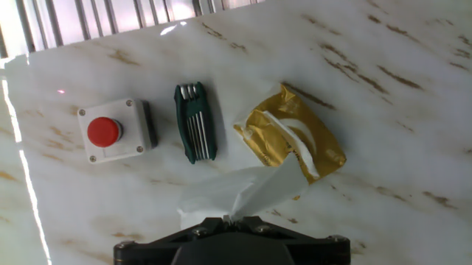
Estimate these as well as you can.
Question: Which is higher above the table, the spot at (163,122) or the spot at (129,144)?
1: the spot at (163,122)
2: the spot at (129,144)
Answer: 2

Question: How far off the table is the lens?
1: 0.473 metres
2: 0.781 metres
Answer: 1

